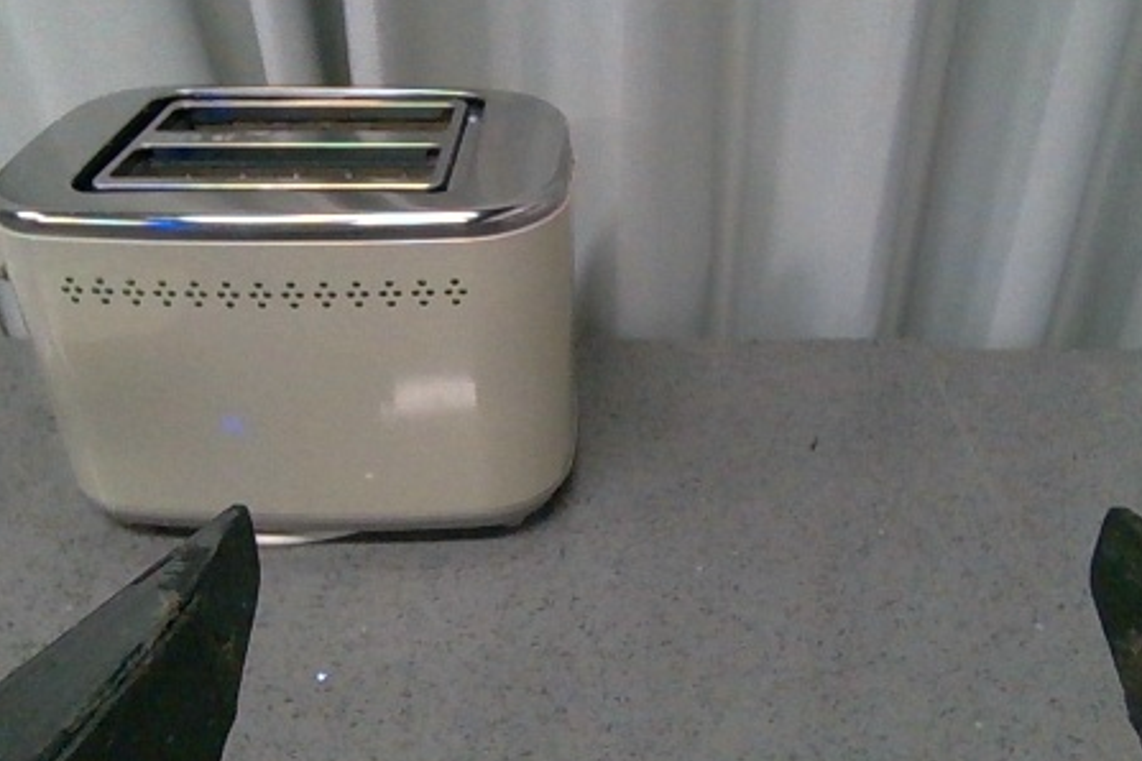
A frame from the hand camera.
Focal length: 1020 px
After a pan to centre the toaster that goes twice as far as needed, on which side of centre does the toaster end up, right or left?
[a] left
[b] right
b
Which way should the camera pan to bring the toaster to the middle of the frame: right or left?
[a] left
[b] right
a
